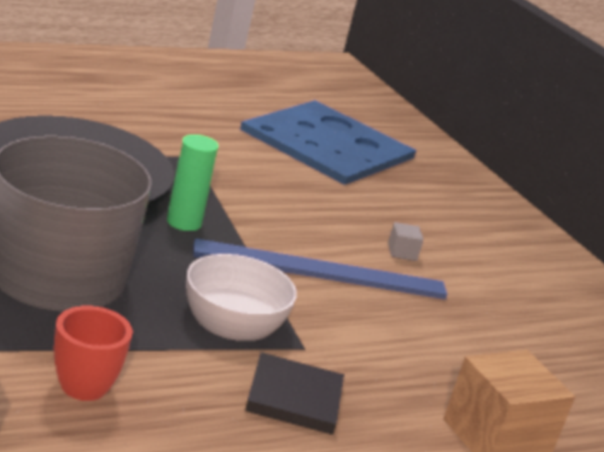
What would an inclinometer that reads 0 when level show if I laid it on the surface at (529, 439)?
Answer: 90 degrees
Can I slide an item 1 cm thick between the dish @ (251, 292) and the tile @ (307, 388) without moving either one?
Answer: Yes
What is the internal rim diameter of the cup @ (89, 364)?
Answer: 4 cm
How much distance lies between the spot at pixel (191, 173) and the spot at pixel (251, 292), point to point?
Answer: 12 cm
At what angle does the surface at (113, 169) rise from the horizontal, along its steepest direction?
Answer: 89 degrees
